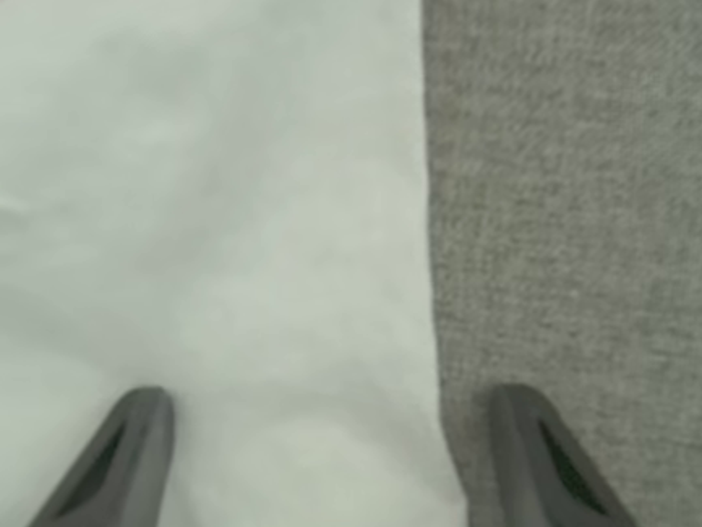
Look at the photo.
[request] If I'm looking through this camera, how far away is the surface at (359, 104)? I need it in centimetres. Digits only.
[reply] 10.4
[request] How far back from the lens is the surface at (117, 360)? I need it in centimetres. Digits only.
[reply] 9.9
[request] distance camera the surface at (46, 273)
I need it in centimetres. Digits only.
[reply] 9.7
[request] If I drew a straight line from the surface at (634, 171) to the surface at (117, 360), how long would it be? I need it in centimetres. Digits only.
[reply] 6.9
